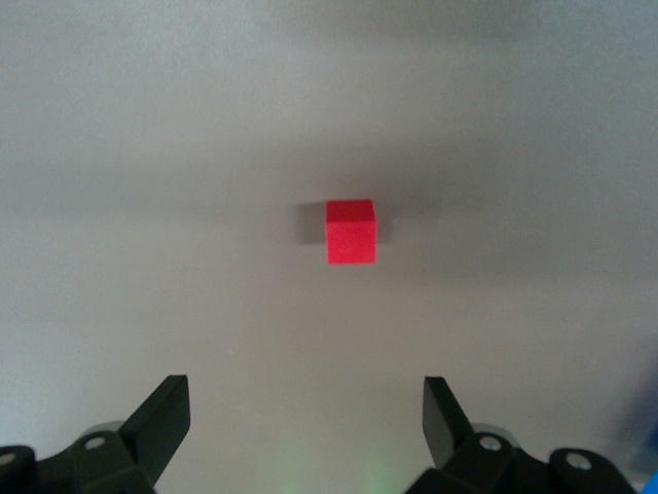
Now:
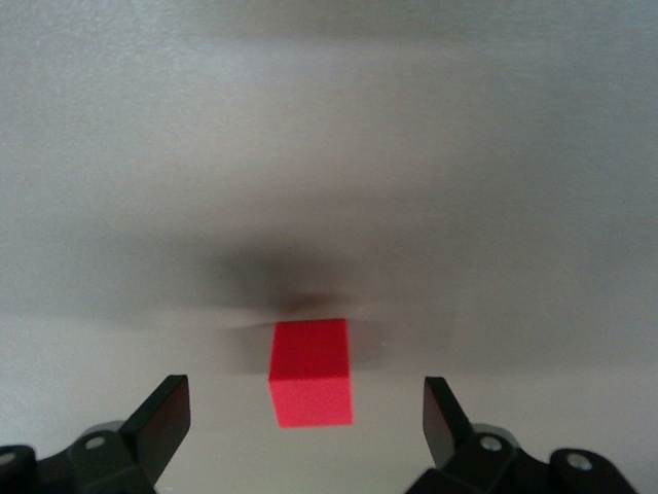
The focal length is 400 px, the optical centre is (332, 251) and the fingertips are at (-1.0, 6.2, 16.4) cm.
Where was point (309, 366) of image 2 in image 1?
[350, 218]
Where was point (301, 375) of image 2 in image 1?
[346, 219]
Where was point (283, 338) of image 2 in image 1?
[331, 207]
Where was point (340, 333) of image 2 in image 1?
[369, 206]
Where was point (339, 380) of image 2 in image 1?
[370, 223]
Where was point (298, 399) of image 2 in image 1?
[342, 238]
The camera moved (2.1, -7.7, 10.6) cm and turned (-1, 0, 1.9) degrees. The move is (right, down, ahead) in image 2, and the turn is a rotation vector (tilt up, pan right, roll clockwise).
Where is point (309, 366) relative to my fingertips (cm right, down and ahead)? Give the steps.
Match in image 1: (350, 218)
Lens distortion: small
Corrected for the turn = (350, 218) rotated by (1, 0, -1.9) degrees = (349, 210)
Parallax in y = 210 - 366 = -156 px
Pixels from centre = 210 - 251 = -41 px
Depth = (focal length * move down - pixels from centre * move ahead) / parallax = (400 * (-7.7) - (-41) * 10.6) / (-156) = (-3080 - (-434.6)) / (-156) = -2645.4 / (-156) = 17.0 cm
Right of the camera = (x - centre x) * depth / focal length = (309 - 332) * 17.0 / 400 = -1.0 cm
Down from the camera = (y - centre y) * depth / focal length = (366 - 251) * 17.0 / 400 = 4.9 cm
From the fingertips = (right, down, depth) - fingertips = (-1.0, 4.9, 17.0) - (-1.0, 6.2, 16.4) = (0.0, -1.3, 0.6) cm
Between the fingers? maybe
